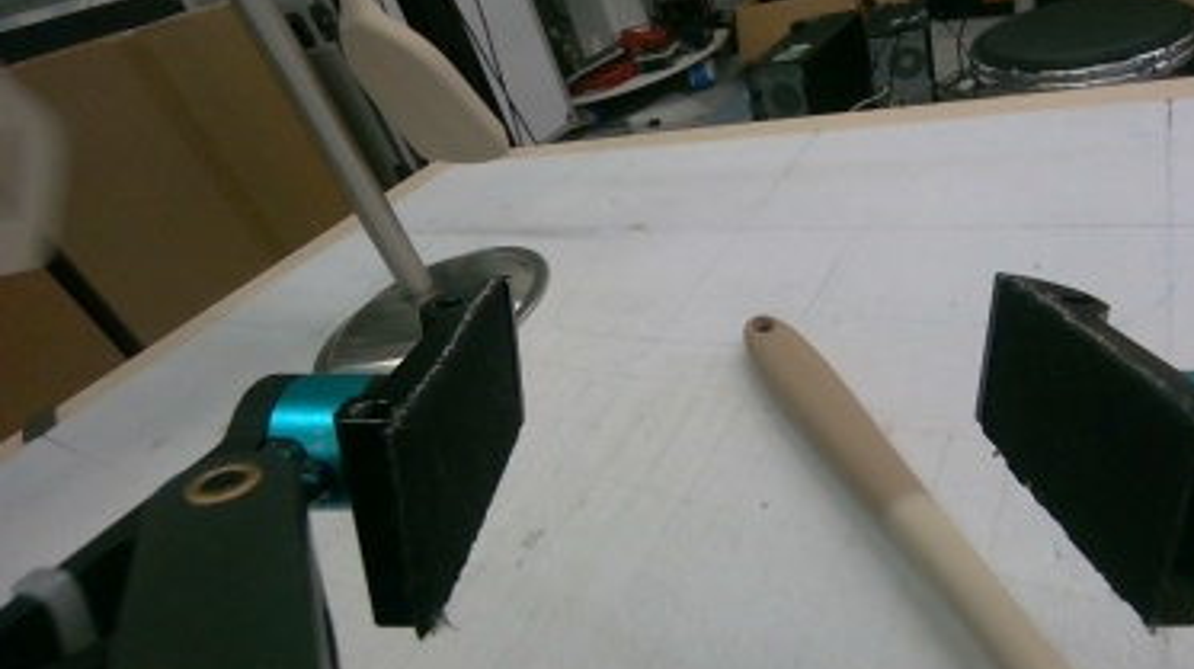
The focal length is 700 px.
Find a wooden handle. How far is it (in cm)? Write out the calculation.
Pixel: (872, 472)
Endpoints: (880, 524), (923, 490)
Apparent span = √((923 - 880)² + (524 - 490)²) = 55 px
Actual span ≈ 1.5 cm
Depth = focal length × actual span / apparent span = 700 × 1.5 / 55 = 19.1 cm
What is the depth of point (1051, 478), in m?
0.089
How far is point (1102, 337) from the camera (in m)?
0.080
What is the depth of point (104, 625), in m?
0.059
